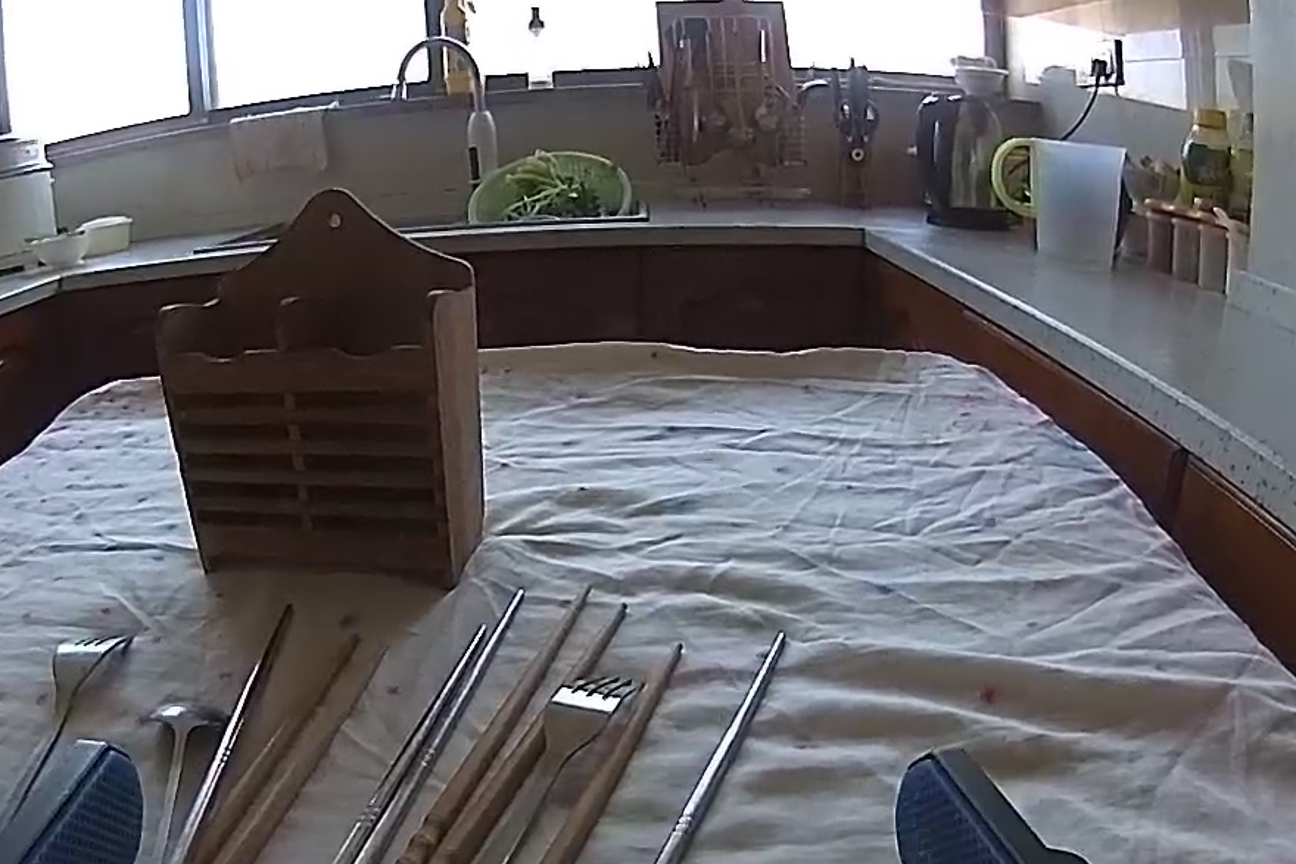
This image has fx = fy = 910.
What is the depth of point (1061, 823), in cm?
23.7
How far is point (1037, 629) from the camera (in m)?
0.340
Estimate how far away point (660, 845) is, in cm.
26.0
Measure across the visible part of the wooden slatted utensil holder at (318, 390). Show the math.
Real span ≈ 18.7 cm
Edges: (312, 199), (326, 567)
Span in pixels = √((326 - 312)² + (567 - 199)²) = 368 px
